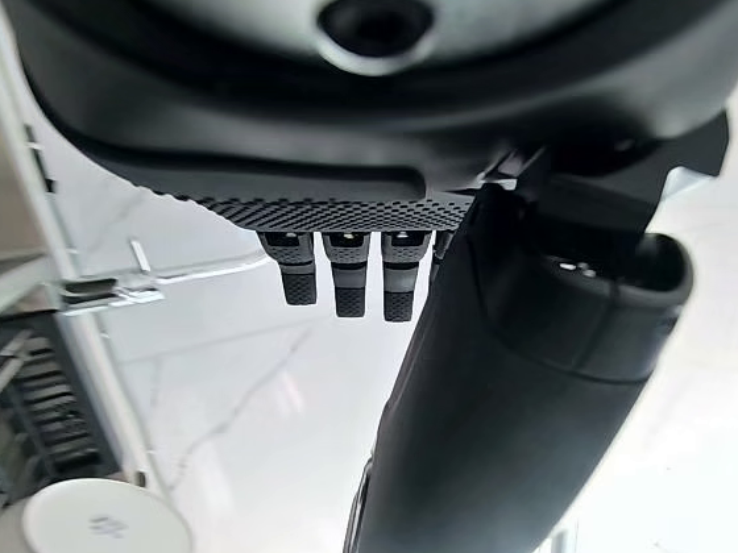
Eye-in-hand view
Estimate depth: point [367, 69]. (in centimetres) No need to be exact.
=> 5 cm.
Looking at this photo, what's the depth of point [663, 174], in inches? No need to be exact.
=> 2 in.
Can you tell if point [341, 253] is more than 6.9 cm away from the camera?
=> Yes.
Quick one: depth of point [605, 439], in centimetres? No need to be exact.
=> 7 cm.
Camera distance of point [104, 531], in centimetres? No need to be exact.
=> 30 cm.
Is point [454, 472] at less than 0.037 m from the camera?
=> No.
